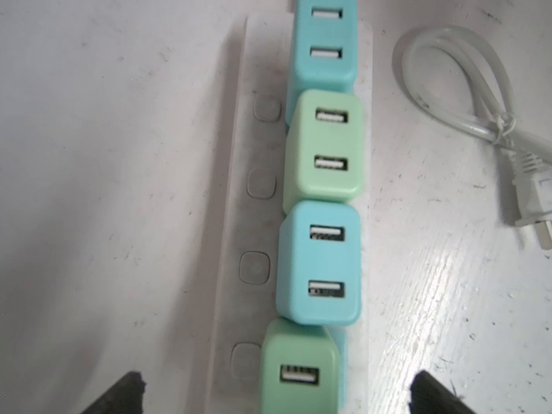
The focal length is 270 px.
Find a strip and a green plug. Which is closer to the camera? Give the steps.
Strip: at (255, 222), depth ~ 13.9 cm
Green plug: at (298, 394), depth ~ 8.4 cm
Depths: 8.4 < 13.9
Closer: green plug
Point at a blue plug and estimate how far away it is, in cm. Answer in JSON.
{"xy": [319, 263], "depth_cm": 9.1}
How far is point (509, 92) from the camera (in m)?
0.182
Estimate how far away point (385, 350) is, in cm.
16.0
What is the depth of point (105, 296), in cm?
16.1
